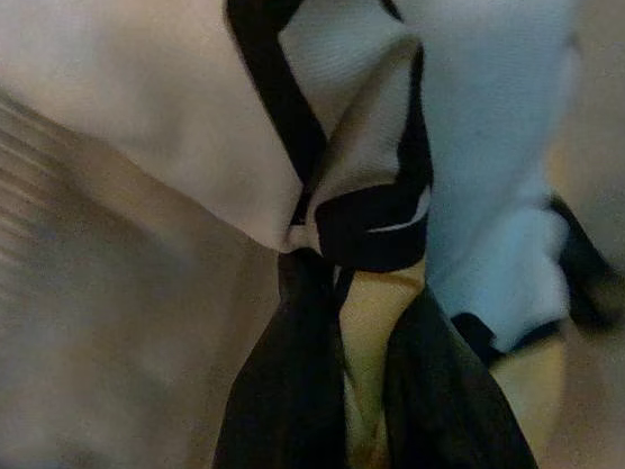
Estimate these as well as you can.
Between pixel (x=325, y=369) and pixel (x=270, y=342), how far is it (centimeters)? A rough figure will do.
1
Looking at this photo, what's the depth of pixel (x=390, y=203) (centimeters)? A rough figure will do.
6
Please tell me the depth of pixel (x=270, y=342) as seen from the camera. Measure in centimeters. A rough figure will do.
7
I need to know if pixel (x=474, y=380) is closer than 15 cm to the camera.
Yes.
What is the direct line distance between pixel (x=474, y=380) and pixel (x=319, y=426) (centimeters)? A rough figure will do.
2
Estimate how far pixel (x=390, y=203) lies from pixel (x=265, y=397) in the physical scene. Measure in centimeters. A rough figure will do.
3
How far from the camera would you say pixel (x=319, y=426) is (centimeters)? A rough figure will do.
6
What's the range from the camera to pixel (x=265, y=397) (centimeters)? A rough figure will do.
6
